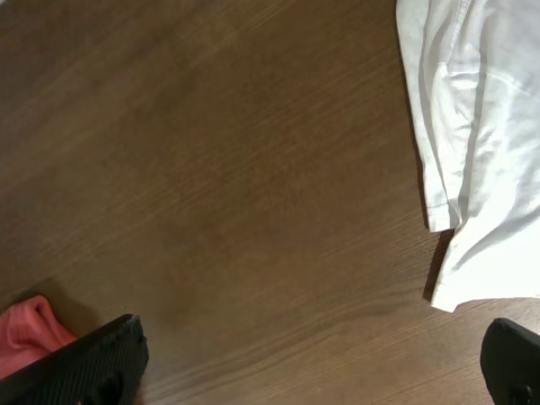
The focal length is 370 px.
To line up with the red fabric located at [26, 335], the gripper must shift left.
In the eye-in-hand camera, the up/down gap between the gripper's aim and the red fabric is 0.208 m down.
To be level with the red fabric, the gripper must still advance 0.206 m.
